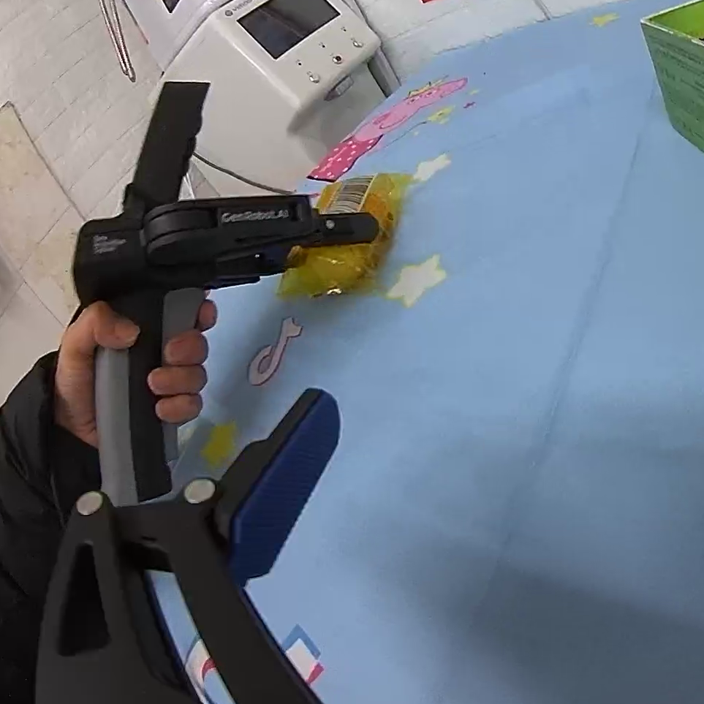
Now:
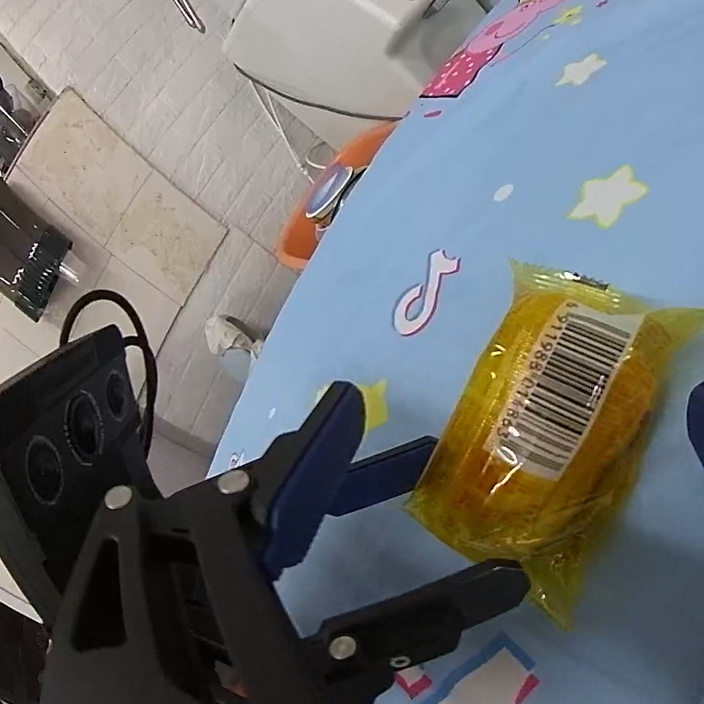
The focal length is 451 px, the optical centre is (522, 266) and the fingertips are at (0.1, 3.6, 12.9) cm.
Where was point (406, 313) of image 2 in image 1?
[258, 367]
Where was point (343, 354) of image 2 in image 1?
[209, 399]
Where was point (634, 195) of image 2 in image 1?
[435, 280]
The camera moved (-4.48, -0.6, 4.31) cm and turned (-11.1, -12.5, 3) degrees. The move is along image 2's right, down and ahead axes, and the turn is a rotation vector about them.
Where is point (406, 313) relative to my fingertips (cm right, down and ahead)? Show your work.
Same point in image 1: (258, 367)
Lens distortion: too large to triangulate
Estimated depth ~ 25.0 cm
Right of the camera ~ -6.6 cm
Down from the camera ~ 2.7 cm
From the fingertips = (right, down, depth) - fingertips = (-6.6, 2.7, 25.0) - (0.1, 3.6, 12.9) = (-6.7, -0.9, 12.1) cm
Would the fingertips close on that exact spot? no
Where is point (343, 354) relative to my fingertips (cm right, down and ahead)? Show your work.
Same point in image 1: (209, 399)
Lens distortion: too large to triangulate
Estimated depth ~ 26.8 cm
Right of the camera ~ -11.4 cm
Down from the camera ~ 5.7 cm
From the fingertips = (right, down, depth) - fingertips = (-11.4, 5.7, 26.8) - (0.1, 3.6, 12.9) = (-11.5, 2.1, 13.9) cm
Would the fingertips close on that exact spot? no
